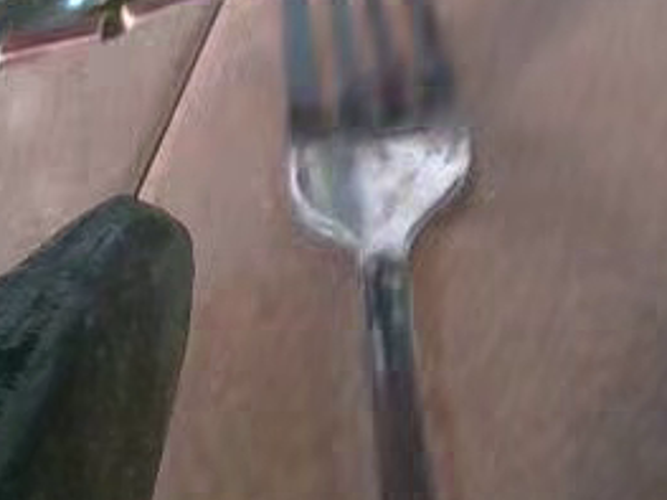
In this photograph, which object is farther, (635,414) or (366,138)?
(366,138)

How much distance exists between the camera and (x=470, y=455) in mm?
100

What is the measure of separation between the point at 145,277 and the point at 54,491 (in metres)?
0.025

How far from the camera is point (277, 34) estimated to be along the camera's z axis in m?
0.150

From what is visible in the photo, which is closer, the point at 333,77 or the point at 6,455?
the point at 6,455

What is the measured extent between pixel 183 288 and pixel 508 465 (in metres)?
0.036

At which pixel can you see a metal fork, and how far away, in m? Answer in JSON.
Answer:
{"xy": [376, 181], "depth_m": 0.124}

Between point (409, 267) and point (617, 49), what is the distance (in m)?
0.044

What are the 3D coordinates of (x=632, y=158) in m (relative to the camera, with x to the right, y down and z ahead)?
(0.036, -0.011, 0.120)

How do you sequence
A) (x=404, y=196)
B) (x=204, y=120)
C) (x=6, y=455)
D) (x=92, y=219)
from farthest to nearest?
(x=204, y=120) → (x=404, y=196) → (x=92, y=219) → (x=6, y=455)

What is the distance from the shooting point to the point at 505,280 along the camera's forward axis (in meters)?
0.113

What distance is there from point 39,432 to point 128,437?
1.7cm

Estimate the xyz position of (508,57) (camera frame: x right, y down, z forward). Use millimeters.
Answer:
(24, -26, 136)

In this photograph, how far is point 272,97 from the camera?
141 millimetres

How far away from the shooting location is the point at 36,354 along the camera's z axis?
0.074 meters

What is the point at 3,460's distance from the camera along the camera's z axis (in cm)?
6.6

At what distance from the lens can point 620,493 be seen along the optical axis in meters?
0.095

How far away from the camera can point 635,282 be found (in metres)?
0.109
